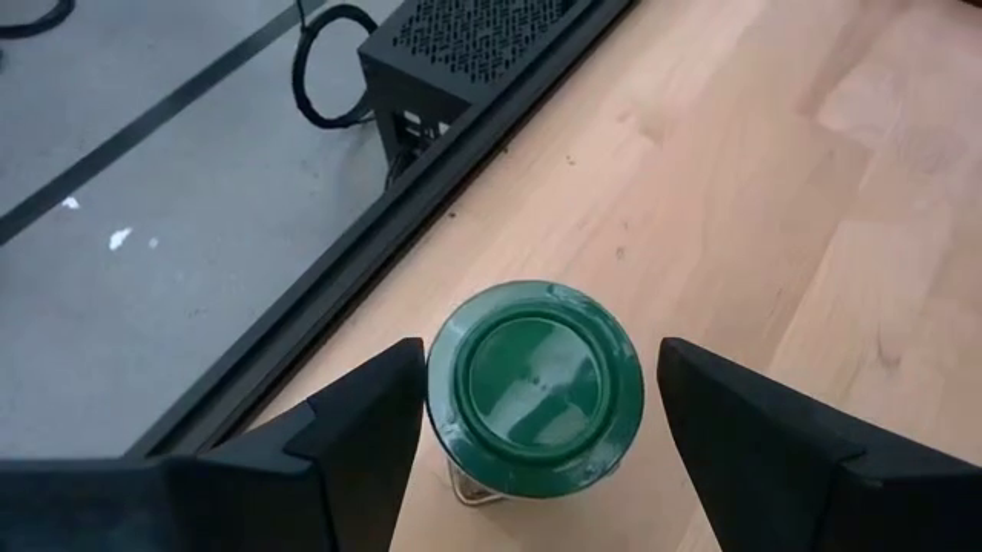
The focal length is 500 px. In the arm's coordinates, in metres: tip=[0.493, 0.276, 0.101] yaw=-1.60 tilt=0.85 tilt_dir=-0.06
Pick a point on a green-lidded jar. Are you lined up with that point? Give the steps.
Green-lidded jar: pixel (531, 382)
Where the gripper would land, going straight down: (541, 367)
Error right in the image ≈ -0.004 m
Error up in the image ≈ -0.007 m
Image right, in the arm's axes = (cos(yaw), sin(yaw)) = (cos(-1.60), sin(-1.60)) = (-0.029, -1.000)
Image up, in the arm's axes = (-sin(yaw), cos(yaw)) = (1.000, -0.029)
Move = error right × image right + error up × image up = -0.004 × (-0.029, -1.000) + (-0.007) × (1.000, -0.029) = (-0.007, 0.004) m
New position = tip + move = (0.493, 0.276) + (-0.007, 0.004) = (0.486, 0.280) m
Length of the move = √((-0.007)² + 0.004²) = 0.008 m
Lined up (within 0.02 m)? 0.008 < 0.02, so yes
